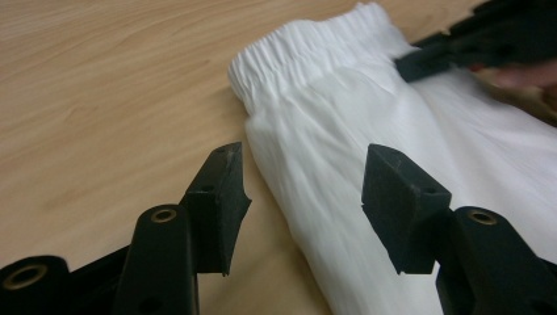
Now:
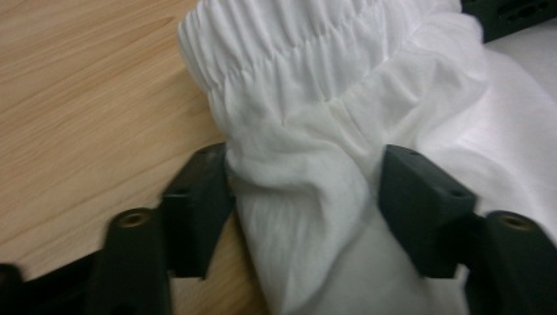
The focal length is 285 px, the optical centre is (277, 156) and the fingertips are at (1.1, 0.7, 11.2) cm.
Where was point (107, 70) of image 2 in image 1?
[171, 89]
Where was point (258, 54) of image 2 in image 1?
[266, 70]
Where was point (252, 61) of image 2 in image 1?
[264, 73]
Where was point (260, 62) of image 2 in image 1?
[268, 73]
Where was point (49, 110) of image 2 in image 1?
[138, 111]
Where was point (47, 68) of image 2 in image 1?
[134, 87]
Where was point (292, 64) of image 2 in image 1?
[283, 74]
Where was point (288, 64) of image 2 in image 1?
[281, 74]
